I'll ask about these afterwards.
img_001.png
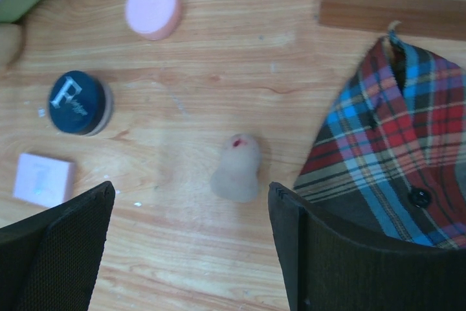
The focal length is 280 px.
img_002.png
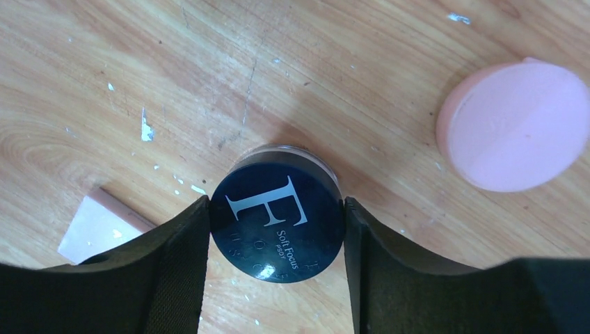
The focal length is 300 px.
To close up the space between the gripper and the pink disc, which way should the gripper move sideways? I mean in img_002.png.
right
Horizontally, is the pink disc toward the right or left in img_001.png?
left
